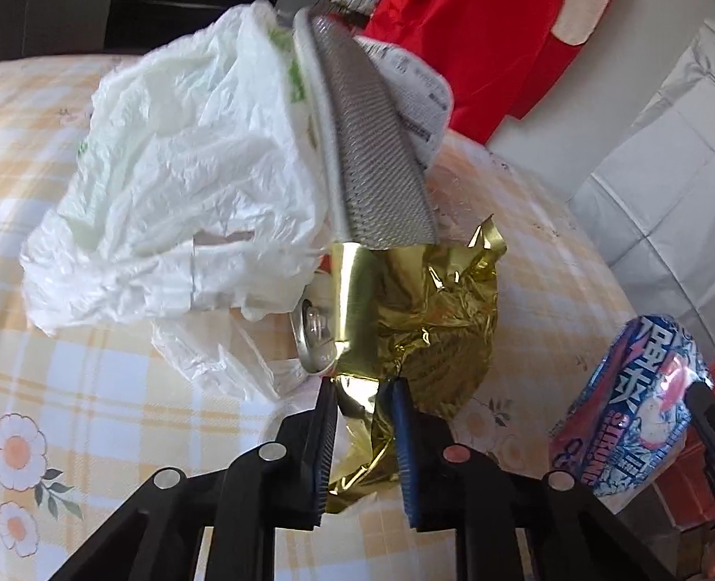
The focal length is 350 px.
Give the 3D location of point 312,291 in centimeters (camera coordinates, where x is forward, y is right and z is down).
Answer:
(16.7, -2.2, 0.1)

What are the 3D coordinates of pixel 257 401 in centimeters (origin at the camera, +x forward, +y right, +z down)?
(16.2, -5.0, 5.4)

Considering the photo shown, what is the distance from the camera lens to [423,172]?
9.39 inches

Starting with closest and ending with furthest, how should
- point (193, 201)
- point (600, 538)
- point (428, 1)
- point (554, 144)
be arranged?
point (600, 538) → point (193, 201) → point (428, 1) → point (554, 144)

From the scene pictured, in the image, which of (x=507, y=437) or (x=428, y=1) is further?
(x=428, y=1)

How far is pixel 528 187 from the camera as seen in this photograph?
572 millimetres

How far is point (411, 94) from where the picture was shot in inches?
8.76

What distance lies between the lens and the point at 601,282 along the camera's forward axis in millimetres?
473

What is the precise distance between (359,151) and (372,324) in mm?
74

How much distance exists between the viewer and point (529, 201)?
1.717 ft

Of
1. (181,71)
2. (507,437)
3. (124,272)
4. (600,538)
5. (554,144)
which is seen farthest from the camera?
(554,144)

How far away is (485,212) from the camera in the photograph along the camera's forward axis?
1.348 feet

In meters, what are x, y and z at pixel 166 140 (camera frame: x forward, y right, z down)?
(0.124, -0.082, -0.065)

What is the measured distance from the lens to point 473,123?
535 mm

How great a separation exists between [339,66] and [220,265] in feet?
0.34

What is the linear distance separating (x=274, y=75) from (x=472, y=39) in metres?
0.46

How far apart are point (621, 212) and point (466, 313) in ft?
2.54

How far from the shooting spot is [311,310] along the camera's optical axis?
6.63 inches

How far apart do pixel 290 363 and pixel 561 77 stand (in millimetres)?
657

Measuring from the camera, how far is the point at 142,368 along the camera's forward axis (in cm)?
14.9

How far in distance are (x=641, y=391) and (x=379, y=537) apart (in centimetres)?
16.2

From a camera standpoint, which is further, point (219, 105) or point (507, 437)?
point (507, 437)

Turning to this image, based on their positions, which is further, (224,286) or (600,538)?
(224,286)
